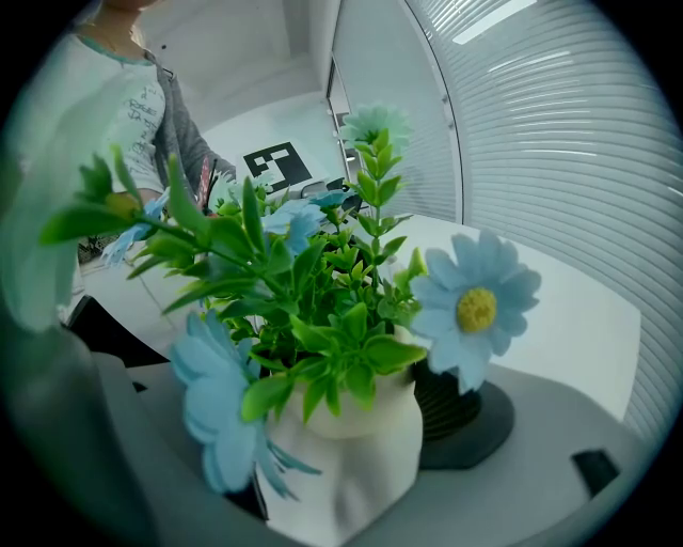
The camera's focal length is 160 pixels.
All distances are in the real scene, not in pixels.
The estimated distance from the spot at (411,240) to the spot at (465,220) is 31.2 cm.
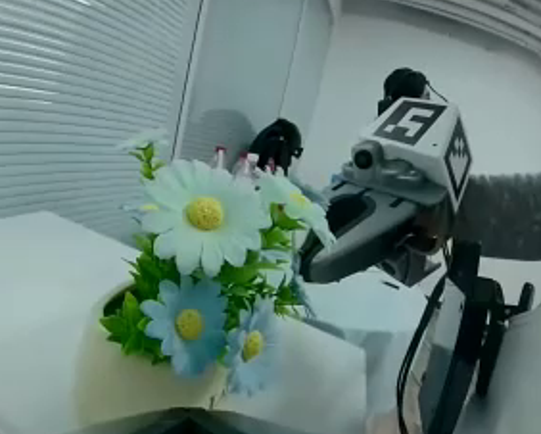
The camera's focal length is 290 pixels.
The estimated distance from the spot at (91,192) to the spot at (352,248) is 69.9 cm.
